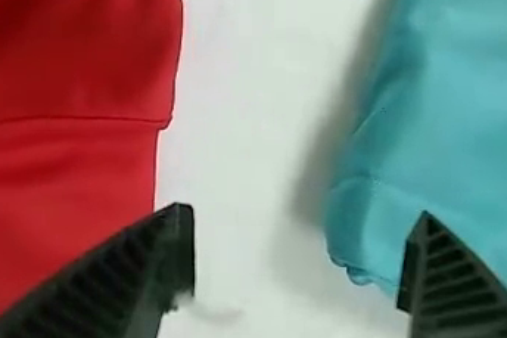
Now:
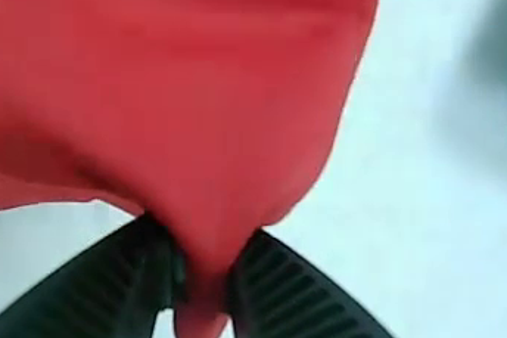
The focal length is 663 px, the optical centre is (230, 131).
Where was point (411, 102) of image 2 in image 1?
[251, 248]
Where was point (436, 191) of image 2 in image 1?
[280, 328]
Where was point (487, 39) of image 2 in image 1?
[303, 194]
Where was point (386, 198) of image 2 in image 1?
out of view
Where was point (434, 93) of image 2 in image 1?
[268, 240]
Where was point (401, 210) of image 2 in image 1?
out of view
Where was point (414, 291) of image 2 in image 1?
out of view
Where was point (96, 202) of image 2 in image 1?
out of view
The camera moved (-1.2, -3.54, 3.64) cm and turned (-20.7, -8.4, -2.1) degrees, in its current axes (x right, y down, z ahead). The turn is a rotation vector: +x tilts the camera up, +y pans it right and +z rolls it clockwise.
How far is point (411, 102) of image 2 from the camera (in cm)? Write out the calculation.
In image 1: (251, 248)
Lens distortion: small
Without the rotation = (251, 248) rotated by (20.7, 8.4, 2.1) degrees = (351, 8)
Disparity in y = 8 - 102 = -94 px
Pixels from centre = 8 - 131 = -123 px
Depth = (focal length * move down - pixels from centre * move ahead) / disparity = (663 * (-3.54) - (-123) * 3.64) / (-94) = (-2347.02 - (-447.72)) / (-94) = -1899.3 / (-94) = 20.2 cm
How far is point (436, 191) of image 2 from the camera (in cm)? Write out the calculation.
In image 1: (280, 328)
Lens distortion: small
Without the rotation = (280, 328) rotated by (20.7, 8.4, 2.1) degrees = (374, 87)
Disparity in y = 87 - 191 = -104 px
Pixels from centre = 87 - 131 = -44 px
Depth = (focal length * move down - pixels from centre * move ahead) / disparity = (663 * (-3.54) - (-44) * 3.64) / (-104) = (-2347.02 - (-160.16)) / (-104) = -2186.86 / (-104) = 21.0 cm
